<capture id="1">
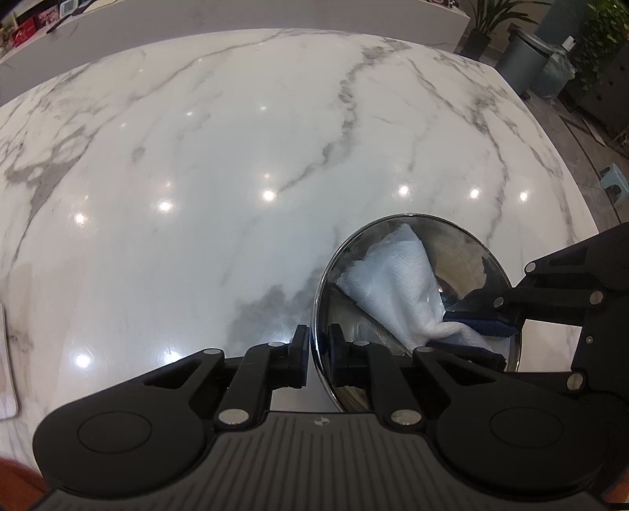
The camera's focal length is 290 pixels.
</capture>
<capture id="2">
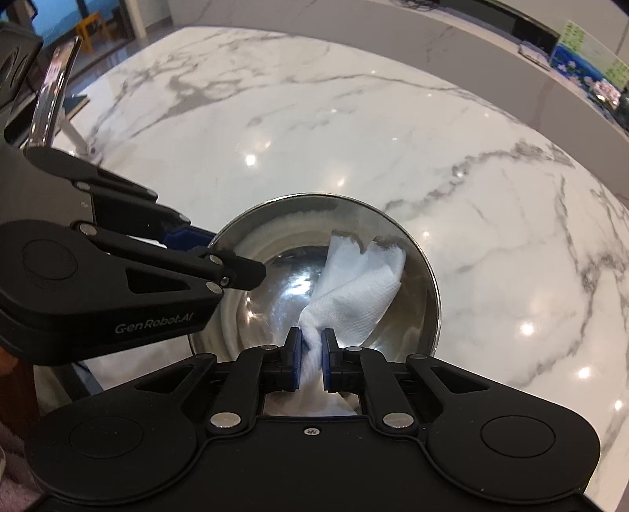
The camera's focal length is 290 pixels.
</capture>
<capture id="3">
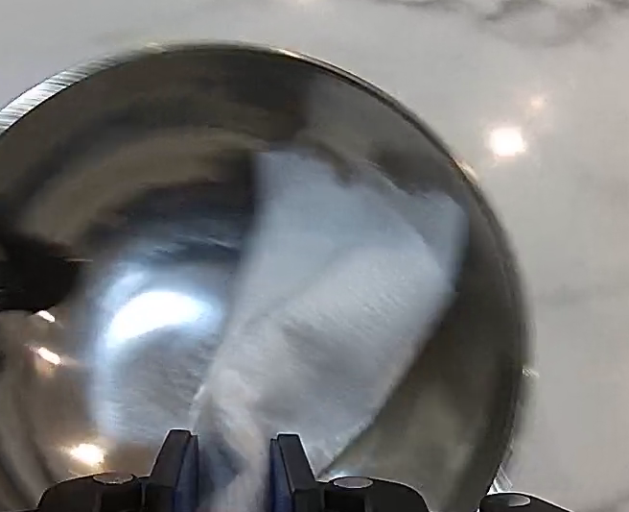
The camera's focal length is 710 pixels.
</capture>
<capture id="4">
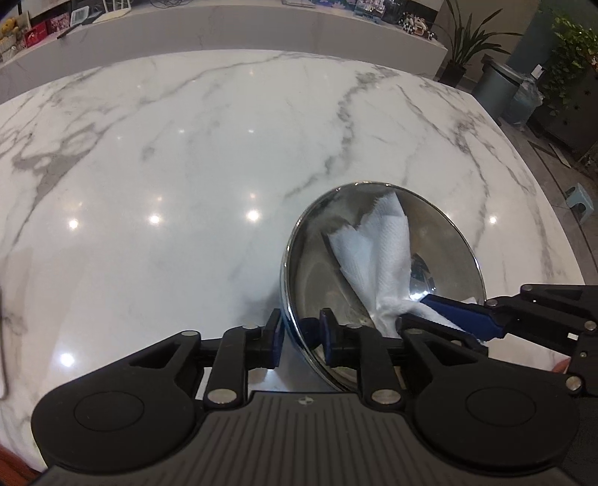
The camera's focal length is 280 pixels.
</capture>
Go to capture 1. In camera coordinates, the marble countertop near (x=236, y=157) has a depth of 243 mm.
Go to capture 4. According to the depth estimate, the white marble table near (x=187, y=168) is 235 mm from the camera.
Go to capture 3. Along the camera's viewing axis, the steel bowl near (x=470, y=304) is 138 mm out.
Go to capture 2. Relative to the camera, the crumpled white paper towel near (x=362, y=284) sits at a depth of 146 mm.
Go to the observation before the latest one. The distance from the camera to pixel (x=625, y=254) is 228 mm.
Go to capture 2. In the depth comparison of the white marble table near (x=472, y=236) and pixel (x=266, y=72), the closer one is the white marble table near (x=472, y=236).
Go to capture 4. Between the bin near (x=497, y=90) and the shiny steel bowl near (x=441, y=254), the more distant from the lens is the bin.
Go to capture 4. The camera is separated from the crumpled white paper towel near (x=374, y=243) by 163 mm.
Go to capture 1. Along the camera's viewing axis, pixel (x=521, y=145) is 341 mm out.
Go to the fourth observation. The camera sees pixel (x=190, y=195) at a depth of 222 mm.
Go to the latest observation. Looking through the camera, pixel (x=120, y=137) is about 241 mm away.
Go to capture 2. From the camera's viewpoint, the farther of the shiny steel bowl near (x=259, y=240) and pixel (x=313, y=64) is pixel (x=313, y=64).
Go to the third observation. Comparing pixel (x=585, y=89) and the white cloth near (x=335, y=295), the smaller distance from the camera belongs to the white cloth near (x=335, y=295).
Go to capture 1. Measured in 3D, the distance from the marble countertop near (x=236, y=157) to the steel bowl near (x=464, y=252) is 200 mm.
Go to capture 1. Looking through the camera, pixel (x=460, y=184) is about 276 mm away.
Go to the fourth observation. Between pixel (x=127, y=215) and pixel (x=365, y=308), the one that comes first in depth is pixel (x=365, y=308).
